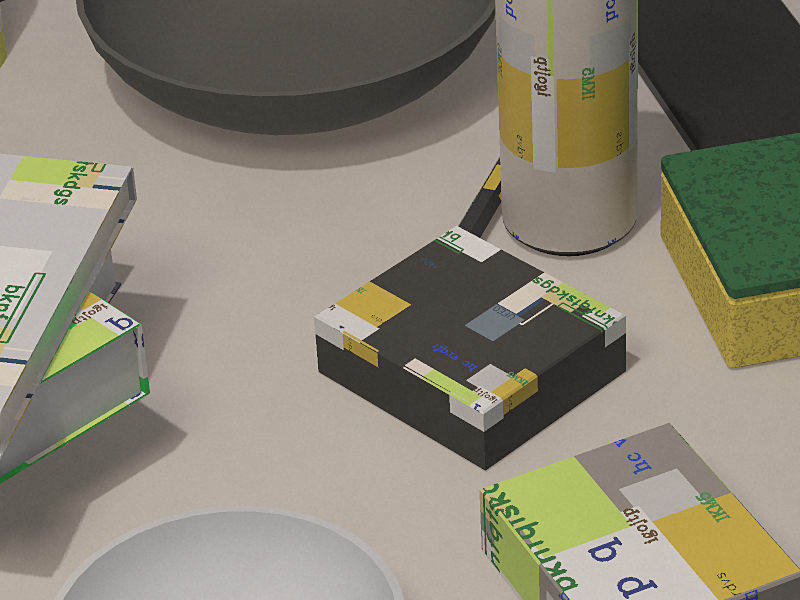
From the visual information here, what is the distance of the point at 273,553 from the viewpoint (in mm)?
998

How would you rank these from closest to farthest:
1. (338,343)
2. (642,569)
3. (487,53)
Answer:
(642,569) → (338,343) → (487,53)

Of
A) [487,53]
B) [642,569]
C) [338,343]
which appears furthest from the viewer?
[487,53]

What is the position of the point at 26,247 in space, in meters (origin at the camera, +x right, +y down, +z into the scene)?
(-0.130, -0.018, 1.033)

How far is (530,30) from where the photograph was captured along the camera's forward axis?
1.089m

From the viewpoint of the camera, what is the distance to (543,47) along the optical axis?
109.1cm

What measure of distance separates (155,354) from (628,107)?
0.659ft

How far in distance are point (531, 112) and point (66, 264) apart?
7.67 inches

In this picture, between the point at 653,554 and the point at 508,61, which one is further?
the point at 508,61

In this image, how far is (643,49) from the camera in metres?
1.252

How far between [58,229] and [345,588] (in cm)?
16.7

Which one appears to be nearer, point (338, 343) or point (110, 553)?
point (110, 553)

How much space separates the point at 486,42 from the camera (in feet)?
4.192

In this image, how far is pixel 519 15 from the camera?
1088 millimetres

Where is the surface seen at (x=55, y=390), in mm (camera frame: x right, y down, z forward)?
(-117, 31, 1007)

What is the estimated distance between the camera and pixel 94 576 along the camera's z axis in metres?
0.982

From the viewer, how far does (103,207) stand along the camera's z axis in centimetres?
105.0

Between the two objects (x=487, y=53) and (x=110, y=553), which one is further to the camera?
(x=487, y=53)

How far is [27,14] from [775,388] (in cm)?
41.3

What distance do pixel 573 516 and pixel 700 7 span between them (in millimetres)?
359

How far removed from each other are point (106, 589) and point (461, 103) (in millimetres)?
335

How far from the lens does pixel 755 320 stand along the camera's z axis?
1077mm

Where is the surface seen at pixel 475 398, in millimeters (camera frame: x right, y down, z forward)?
(26, 35, 1040)
